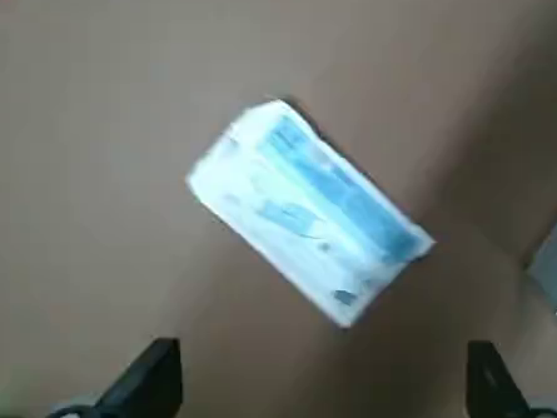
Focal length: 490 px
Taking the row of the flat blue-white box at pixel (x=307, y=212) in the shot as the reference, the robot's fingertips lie below it.
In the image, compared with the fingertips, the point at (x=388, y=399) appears lower.
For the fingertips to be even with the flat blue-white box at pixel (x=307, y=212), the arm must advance 14.2 inches.
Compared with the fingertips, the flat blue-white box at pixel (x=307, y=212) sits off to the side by 1.8 inches left.
